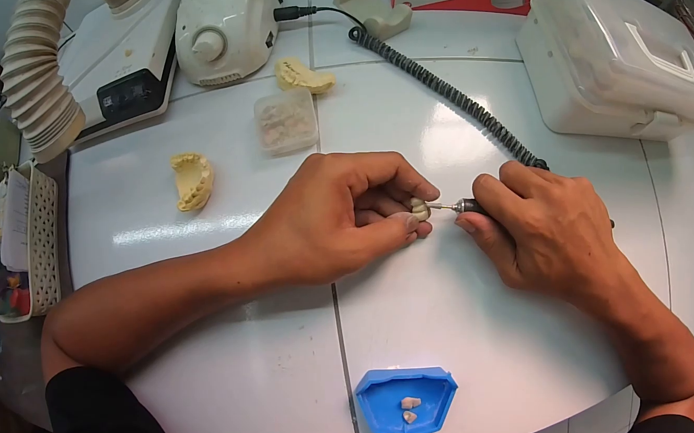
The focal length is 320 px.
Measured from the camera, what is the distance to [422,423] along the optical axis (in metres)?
0.233

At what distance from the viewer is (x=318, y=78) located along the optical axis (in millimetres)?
282

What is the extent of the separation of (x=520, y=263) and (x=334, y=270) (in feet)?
0.449

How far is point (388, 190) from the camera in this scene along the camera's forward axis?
0.828 ft

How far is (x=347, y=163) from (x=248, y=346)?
17.9 centimetres

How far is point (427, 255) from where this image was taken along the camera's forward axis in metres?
0.263

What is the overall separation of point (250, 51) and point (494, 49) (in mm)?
267

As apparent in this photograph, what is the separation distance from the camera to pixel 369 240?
21.2 cm

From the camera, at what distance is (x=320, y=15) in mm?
323

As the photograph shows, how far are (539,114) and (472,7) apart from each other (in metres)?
0.156

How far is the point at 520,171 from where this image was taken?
22.6cm

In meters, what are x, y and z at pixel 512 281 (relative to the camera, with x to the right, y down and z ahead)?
(0.129, 0.052, 0.225)

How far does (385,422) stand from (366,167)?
21.2cm

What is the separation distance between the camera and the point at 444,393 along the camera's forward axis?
0.236 meters

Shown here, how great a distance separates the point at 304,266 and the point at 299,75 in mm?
189

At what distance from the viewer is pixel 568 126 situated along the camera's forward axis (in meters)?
0.261

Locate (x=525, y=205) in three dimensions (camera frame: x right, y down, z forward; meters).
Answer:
(0.126, -0.008, 0.203)

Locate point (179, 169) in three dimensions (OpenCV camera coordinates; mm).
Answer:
(-160, -44, 275)
